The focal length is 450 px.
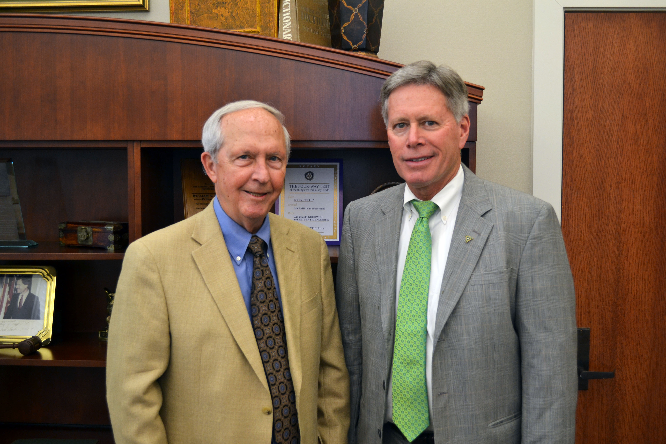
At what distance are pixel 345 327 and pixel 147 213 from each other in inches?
34.3

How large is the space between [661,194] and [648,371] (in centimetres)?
74

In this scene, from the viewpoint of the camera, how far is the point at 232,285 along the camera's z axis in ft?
4.01

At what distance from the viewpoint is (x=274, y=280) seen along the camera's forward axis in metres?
1.33

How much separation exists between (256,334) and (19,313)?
1.22 m

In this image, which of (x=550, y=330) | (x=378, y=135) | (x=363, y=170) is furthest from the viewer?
(x=363, y=170)

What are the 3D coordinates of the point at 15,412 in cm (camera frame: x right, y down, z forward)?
(-142, 85, 203)

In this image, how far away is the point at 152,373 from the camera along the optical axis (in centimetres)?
115

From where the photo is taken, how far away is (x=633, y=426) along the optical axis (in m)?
1.90

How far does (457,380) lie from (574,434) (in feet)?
1.16

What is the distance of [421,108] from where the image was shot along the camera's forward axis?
1.25m

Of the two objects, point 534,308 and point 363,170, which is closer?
point 534,308

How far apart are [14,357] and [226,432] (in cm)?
104

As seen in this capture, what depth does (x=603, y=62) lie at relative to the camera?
1854 mm

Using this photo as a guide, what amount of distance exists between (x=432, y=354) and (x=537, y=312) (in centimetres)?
30

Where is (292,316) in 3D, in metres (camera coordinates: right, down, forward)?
(-0.12, 0.27, 1.28)

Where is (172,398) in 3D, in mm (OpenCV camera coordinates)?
(-426, 466, 1200)

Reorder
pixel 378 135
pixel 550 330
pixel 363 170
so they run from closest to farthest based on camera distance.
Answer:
pixel 550 330, pixel 378 135, pixel 363 170

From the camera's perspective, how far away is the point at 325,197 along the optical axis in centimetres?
191

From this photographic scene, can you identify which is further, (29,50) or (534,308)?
(29,50)

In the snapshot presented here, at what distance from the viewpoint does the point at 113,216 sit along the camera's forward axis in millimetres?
2010

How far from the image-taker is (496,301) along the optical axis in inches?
47.4

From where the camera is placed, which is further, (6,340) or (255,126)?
(6,340)
